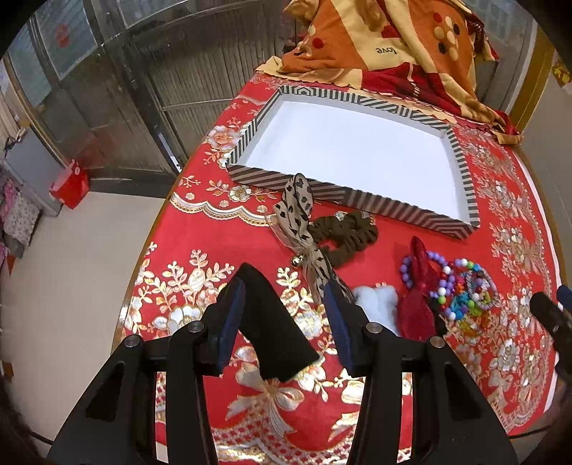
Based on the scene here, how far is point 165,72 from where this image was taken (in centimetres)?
68.4

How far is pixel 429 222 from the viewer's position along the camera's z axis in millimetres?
221

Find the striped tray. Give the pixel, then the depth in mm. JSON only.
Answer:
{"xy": [358, 200], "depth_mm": 237}

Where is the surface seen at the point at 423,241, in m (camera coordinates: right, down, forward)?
(0.170, 0.009, 0.229)

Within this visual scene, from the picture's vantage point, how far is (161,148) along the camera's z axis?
3.514 feet

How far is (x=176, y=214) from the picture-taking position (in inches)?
10.22

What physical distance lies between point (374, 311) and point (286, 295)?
3.46 inches

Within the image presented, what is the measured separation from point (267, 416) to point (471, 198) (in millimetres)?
360

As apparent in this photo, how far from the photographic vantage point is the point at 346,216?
24.1 cm

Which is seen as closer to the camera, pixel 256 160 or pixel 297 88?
pixel 256 160

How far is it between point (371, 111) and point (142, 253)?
433 millimetres

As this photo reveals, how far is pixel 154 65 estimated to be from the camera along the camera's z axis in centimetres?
64.1

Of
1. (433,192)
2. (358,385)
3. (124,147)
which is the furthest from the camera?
(124,147)

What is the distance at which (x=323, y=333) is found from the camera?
0.195 meters

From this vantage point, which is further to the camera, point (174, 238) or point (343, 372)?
point (174, 238)

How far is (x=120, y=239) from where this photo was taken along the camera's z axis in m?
1.241

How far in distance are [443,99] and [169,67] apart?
40.32 inches

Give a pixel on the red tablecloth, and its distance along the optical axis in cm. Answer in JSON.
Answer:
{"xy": [215, 229], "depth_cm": 25.5}

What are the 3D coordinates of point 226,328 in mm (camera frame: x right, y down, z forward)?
(-23, 38, 82)
